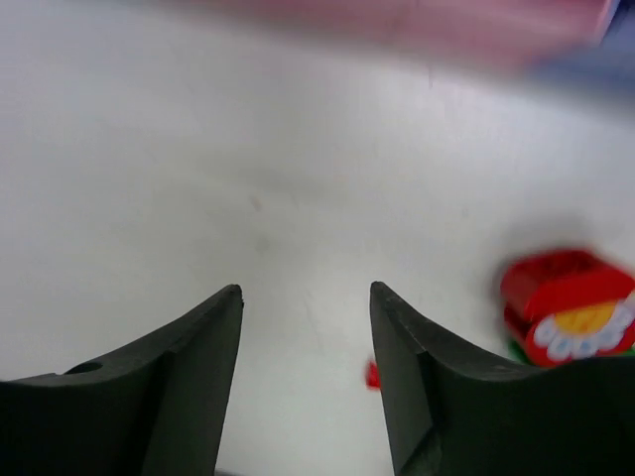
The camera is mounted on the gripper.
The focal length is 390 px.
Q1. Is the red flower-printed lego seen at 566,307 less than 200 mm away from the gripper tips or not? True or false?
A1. True

